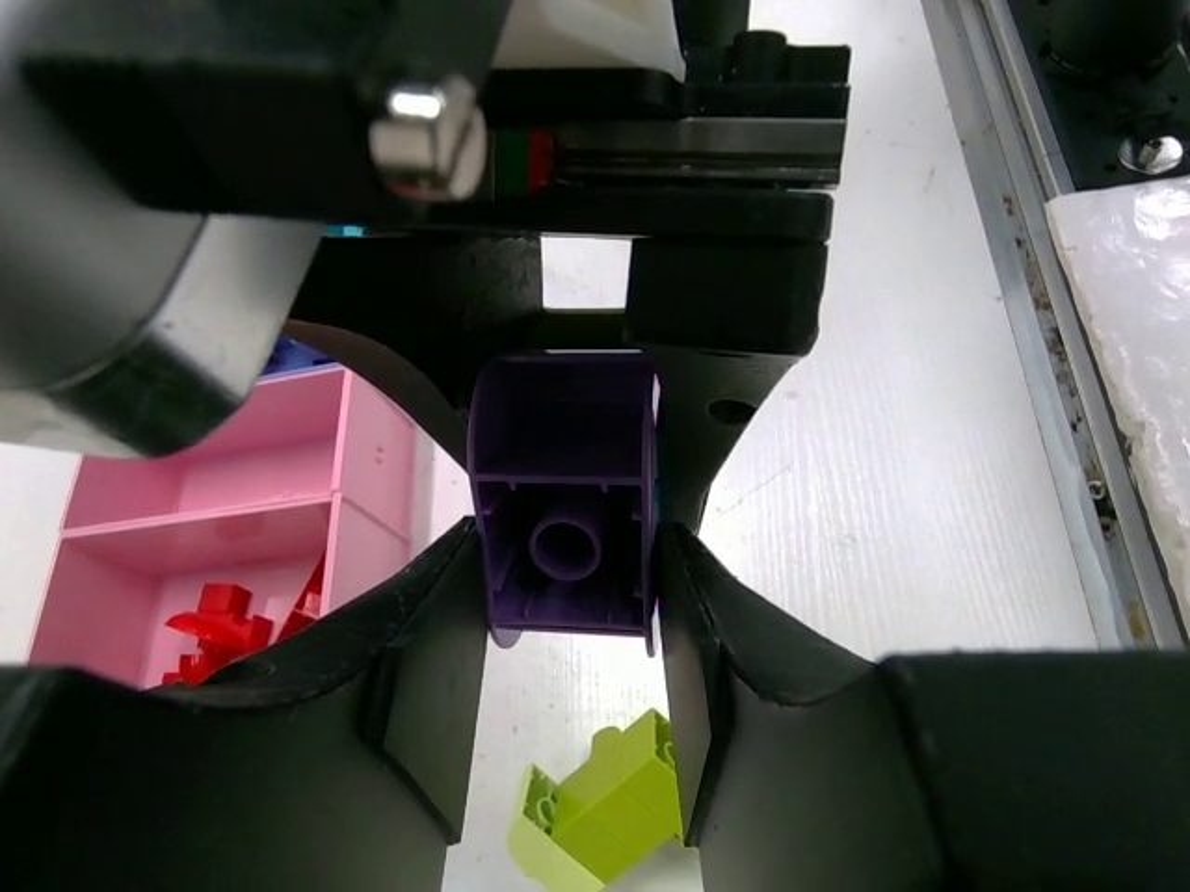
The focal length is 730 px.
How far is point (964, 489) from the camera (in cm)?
34.8
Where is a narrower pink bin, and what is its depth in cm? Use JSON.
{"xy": [307, 474], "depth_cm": 43.8}
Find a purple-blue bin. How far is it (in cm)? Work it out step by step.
Position in the image: (560, 432)
Edges: (562, 354), (562, 630)
Apparent size = 630 - 354 = 276 px
True size ~ 5.3 cm
Depth = focal length * true size / apparent size = 730 * 5.3 / 276 = 14.0 cm
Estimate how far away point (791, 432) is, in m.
0.38
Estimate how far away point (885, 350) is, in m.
0.39
